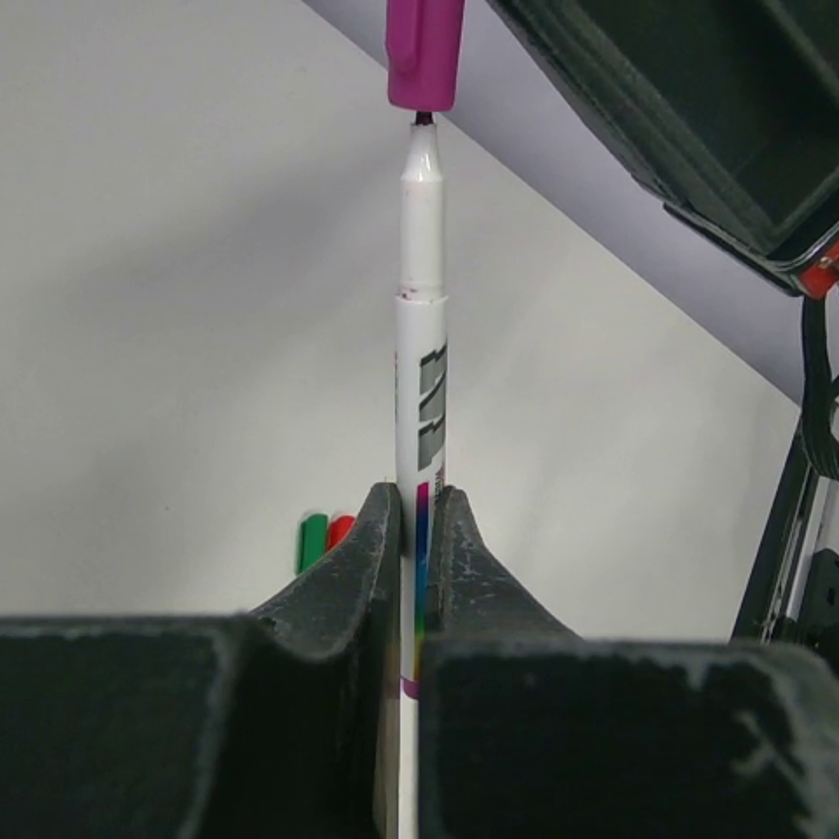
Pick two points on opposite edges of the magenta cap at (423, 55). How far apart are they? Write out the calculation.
Actual span ≈ 1.1 cm
Edge pixels: (388, 55), (457, 55)
Apparent span = 457 - 388 = 69 px
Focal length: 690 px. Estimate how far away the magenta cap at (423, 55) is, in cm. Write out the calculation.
Distance from the camera = focal length × actual span / apparent span = 690 × 1.1 / 69 = 11.0 cm
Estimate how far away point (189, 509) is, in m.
0.36
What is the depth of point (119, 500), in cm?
34.4
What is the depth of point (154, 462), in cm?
36.2
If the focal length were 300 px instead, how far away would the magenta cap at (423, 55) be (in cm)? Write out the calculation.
Distance from the camera = focal length × actual span / apparent span = 300 × 1.1 / 69 = 4.8 cm
